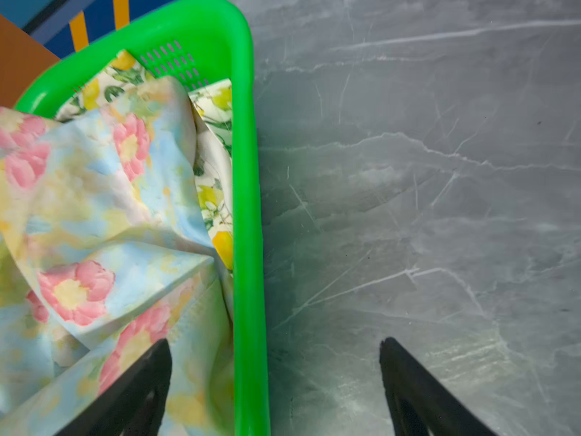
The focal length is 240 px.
Between pixel column 44, row 43 and the lemon skirt seen at column 215, row 181, what's closest to the camera?
Answer:
The lemon skirt seen at column 215, row 181
What is the true 3D distance from the lemon skirt seen at column 215, row 181 to pixel column 468, row 138? Report lengths in centimetres.
Answer:
19 centimeters
Pixel column 44, row 43 to pixel column 379, row 233, how far? Report lengths in centimetres.
Answer:
52 centimeters
Work out how far pixel column 379, row 233 is from the camera's viewpoint. Report lengths in centimetres.
Answer:
20 centimeters
